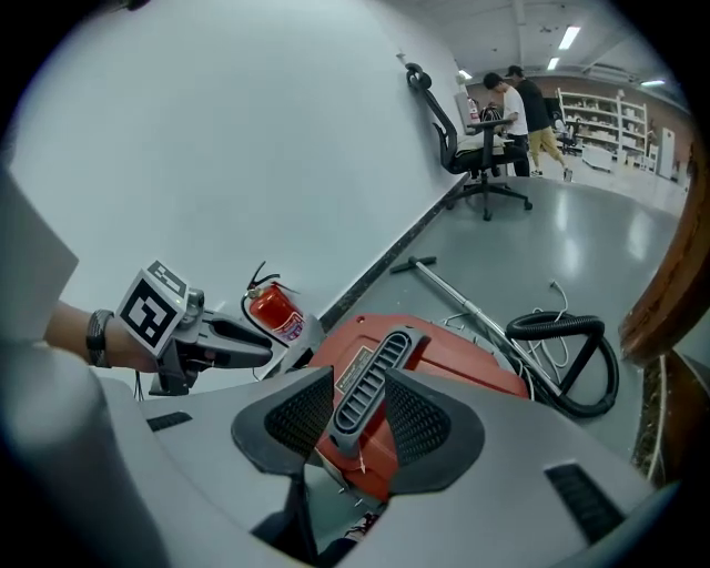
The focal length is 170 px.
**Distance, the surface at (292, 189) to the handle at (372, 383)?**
Just about 678 mm.

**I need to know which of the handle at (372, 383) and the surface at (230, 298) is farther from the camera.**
The surface at (230, 298) sits farther back.

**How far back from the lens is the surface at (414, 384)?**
That's 85 mm.

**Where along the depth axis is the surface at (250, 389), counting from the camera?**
67 mm.

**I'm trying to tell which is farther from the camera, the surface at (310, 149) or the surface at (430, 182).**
The surface at (430, 182) is the more distant one.

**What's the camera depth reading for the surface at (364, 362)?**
I'd say 191 mm.

